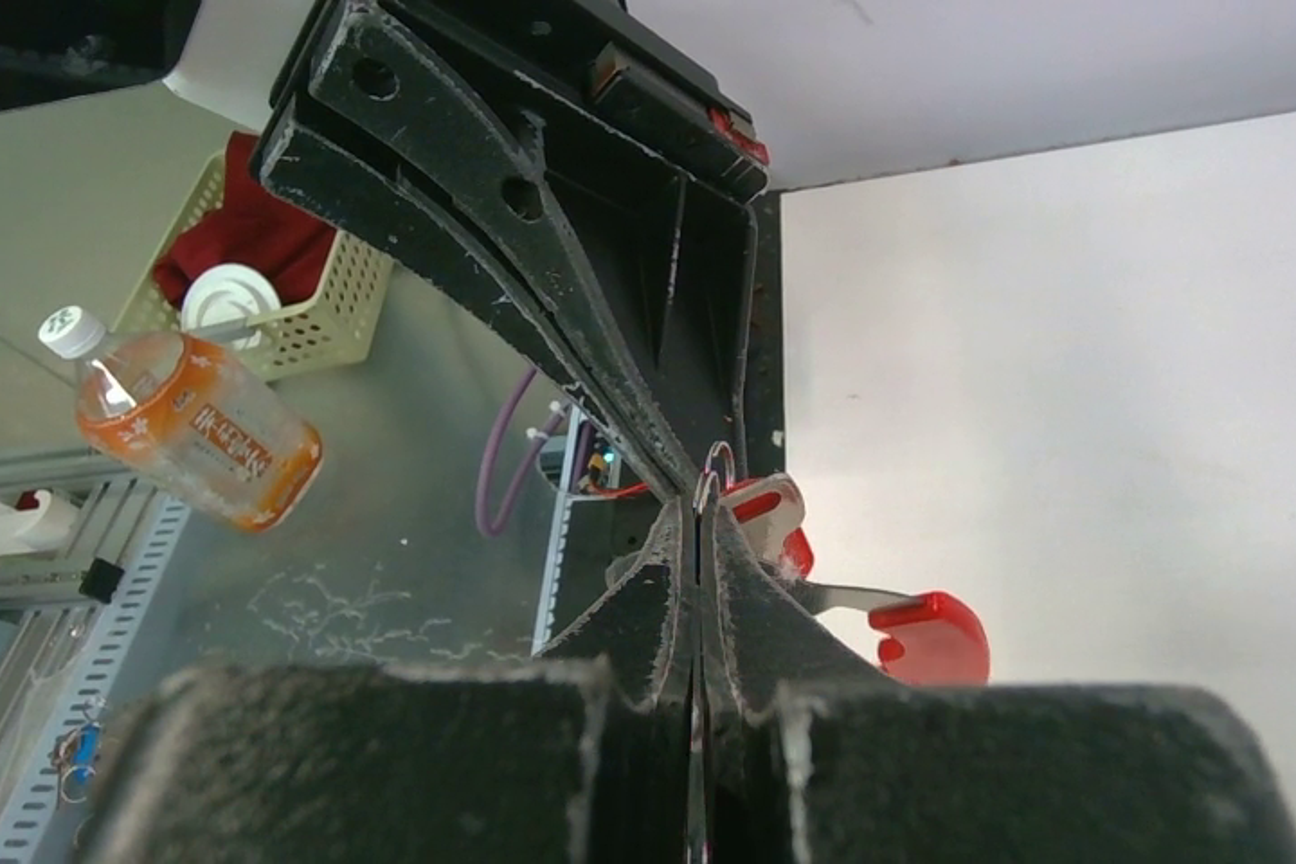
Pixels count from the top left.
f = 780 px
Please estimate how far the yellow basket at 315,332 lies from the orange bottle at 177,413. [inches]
6.4 inches
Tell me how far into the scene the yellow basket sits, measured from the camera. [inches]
25.8 inches
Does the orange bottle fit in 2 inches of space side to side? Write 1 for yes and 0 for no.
0
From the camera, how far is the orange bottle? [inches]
20.1 inches
